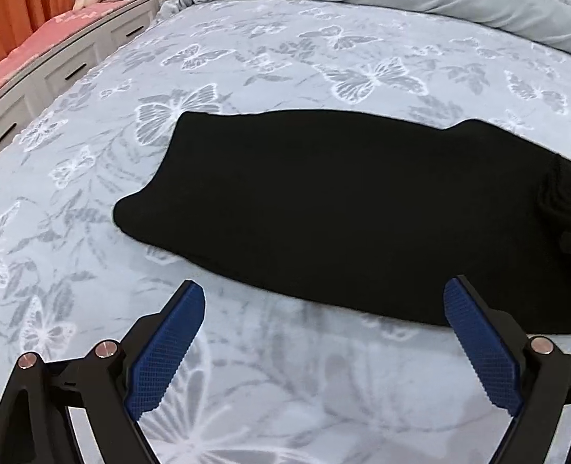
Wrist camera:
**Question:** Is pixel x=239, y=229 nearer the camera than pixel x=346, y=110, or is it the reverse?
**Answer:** pixel x=239, y=229

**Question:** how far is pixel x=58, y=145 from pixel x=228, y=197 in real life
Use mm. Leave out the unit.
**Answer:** 314

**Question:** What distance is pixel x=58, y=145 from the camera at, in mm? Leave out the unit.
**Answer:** 370

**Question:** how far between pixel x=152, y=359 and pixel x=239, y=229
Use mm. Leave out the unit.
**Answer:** 172

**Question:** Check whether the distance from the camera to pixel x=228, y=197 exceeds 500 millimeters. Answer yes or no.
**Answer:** No

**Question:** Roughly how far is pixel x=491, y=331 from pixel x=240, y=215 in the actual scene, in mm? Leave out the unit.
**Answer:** 208

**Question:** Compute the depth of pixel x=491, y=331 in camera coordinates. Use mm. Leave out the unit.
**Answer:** 77

